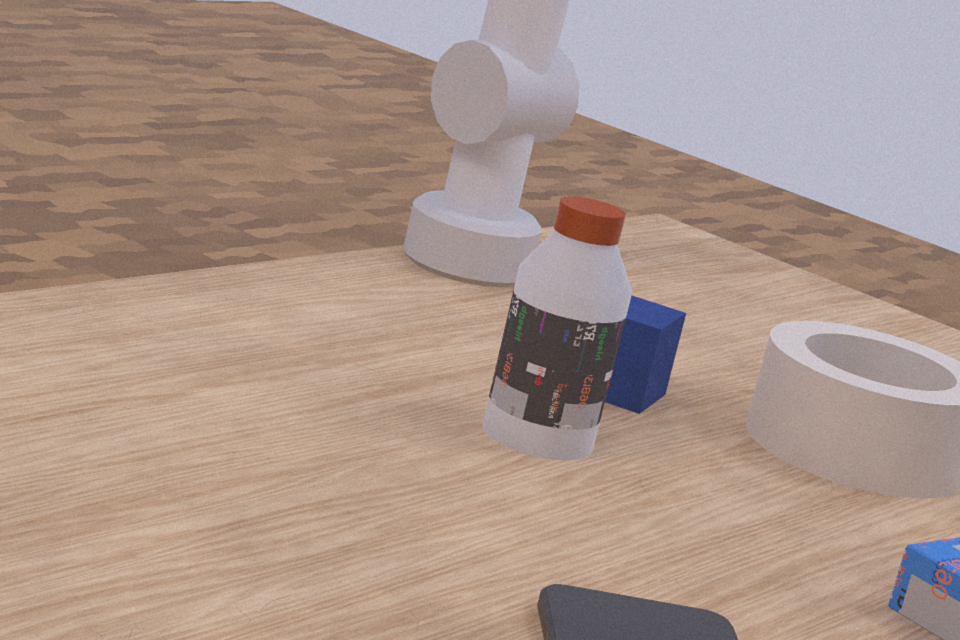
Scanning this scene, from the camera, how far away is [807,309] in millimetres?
1318

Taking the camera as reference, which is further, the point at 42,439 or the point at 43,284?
the point at 43,284

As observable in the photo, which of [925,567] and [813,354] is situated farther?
[813,354]

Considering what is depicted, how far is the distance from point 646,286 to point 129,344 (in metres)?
0.394

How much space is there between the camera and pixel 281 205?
187.48 inches

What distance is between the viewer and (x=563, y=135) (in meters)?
6.151

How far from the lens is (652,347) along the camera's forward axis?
3.438 ft

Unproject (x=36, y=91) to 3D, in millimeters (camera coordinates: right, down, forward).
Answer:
(-1079, -556, 5274)

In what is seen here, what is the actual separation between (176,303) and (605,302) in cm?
23.3

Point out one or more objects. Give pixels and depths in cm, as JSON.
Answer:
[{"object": "bottle", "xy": [561, 336], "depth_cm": 95.2}]

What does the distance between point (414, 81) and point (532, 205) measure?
1.276m

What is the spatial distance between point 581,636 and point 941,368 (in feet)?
1.213

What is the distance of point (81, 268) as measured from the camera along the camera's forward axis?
158.53 inches

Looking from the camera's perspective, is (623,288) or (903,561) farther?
(623,288)

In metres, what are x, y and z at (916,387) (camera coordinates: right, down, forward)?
(0.220, 0.034, 1.093)

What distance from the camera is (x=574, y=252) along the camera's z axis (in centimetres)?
95.1

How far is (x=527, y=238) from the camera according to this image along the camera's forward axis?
3.978ft

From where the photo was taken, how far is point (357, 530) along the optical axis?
0.846 metres
